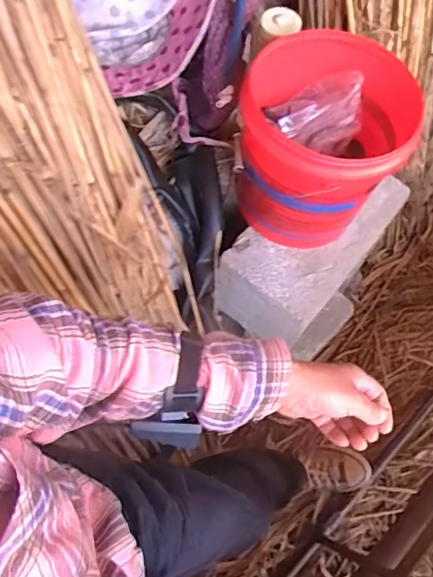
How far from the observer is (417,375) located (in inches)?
55.78

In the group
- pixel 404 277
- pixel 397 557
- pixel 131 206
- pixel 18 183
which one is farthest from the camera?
pixel 404 277

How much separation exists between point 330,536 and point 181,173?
0.912 metres

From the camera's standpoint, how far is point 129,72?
0.907m

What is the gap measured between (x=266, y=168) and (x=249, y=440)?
0.769m

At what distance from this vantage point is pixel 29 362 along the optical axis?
0.307 m

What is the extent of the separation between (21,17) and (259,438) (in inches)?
42.20

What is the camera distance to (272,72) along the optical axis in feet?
2.668

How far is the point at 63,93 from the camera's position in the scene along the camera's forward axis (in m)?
0.565

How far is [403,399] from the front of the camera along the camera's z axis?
1.381 metres

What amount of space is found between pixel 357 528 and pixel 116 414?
102.3cm

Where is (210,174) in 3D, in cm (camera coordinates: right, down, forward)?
(-1.1, -21.6, 96.4)

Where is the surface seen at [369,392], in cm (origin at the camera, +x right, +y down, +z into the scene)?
(15.5, 10.5, 51.3)

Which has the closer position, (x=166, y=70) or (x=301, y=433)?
(x=166, y=70)

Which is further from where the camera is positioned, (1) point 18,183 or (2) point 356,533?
(2) point 356,533

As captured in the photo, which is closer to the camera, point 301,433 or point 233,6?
point 233,6

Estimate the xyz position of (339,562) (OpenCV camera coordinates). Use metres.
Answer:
(0.288, 0.641, 1.185)

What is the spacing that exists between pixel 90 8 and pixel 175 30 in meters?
0.152

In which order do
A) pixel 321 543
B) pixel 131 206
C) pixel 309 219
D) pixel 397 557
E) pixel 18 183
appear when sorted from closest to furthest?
1. pixel 18 183
2. pixel 131 206
3. pixel 309 219
4. pixel 397 557
5. pixel 321 543

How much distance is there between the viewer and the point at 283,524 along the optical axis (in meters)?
1.217

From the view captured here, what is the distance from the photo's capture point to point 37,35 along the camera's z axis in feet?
1.688

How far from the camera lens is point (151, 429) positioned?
1.566ft
